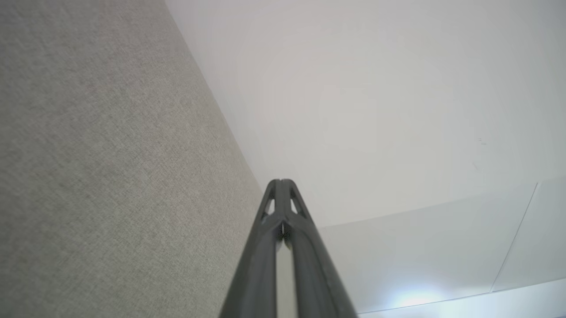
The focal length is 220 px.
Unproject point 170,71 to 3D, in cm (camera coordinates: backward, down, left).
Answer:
(-26.0, -9.6, 13.1)

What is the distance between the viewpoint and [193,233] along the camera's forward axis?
221mm

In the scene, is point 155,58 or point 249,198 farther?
point 249,198

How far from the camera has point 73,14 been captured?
0.530ft

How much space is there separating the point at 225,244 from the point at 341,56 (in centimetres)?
42.9

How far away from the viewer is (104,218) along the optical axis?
14.9 centimetres

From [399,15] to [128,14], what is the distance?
0.457 meters

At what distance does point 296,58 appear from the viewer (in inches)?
18.89

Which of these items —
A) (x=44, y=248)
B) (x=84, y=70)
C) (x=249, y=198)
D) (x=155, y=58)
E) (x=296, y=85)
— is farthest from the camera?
(x=296, y=85)

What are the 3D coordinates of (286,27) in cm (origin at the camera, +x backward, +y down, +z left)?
(-45.0, -26.1, -1.6)

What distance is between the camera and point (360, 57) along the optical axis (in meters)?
0.462

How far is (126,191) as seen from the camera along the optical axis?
0.169 m

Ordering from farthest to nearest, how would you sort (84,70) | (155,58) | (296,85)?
1. (296,85)
2. (155,58)
3. (84,70)

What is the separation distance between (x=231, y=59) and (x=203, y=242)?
40.3cm

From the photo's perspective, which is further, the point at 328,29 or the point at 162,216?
the point at 328,29

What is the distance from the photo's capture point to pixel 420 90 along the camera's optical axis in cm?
48.3

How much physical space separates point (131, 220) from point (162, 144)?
78 mm

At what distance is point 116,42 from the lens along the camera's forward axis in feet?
0.641

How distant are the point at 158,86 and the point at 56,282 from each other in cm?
18.6

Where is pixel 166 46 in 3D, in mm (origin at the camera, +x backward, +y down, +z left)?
(-266, -131, 139)

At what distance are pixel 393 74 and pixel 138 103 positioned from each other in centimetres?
48.6

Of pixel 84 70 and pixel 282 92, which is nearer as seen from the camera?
pixel 84 70

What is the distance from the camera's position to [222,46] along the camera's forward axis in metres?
0.478
